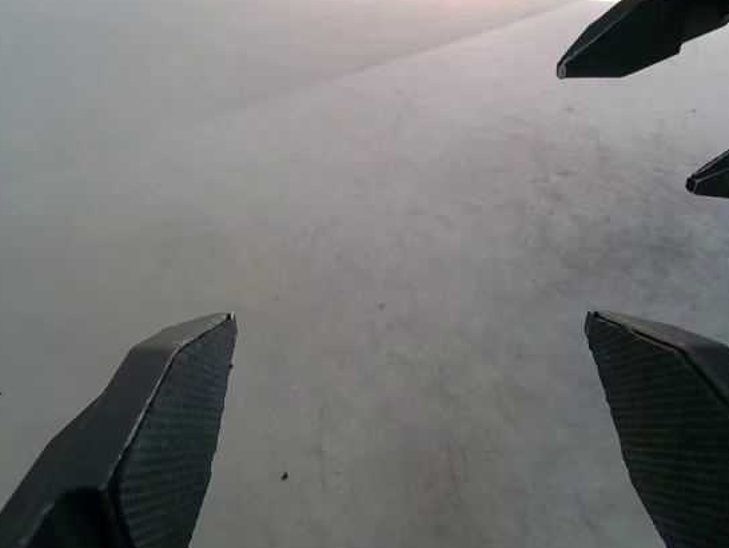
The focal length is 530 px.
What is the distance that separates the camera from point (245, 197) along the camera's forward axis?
0.23m

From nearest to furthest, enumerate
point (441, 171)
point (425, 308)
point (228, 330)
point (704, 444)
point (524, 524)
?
1. point (704, 444)
2. point (228, 330)
3. point (524, 524)
4. point (425, 308)
5. point (441, 171)

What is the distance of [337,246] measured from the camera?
20.8 cm

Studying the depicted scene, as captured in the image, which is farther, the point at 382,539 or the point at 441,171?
the point at 441,171

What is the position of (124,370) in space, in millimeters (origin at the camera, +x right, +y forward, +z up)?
(-33, 71, -13)

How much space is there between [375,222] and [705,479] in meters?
0.17

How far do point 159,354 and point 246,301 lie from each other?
10.6 cm

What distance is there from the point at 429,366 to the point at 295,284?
0.186 feet

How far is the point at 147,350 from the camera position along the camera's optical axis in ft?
0.25

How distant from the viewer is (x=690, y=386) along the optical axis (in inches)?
2.83

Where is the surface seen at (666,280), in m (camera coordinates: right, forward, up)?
(0.118, 0.206, -0.002)

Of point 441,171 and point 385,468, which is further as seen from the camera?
point 441,171

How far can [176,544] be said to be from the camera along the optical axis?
69 millimetres

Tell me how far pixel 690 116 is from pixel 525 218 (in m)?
0.17

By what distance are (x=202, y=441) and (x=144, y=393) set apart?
0.02m

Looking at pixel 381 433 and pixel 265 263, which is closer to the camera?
pixel 381 433

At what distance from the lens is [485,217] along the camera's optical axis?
0.23 m

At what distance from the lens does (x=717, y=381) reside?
0.07 m

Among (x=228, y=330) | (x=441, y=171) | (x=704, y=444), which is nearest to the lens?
(x=704, y=444)

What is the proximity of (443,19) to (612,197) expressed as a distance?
10.16 inches

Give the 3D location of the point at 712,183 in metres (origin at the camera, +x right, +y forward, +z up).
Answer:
(0.113, 0.171, 0.029)

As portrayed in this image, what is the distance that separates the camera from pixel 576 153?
0.28 metres

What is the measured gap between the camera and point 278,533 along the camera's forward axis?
4.77 inches
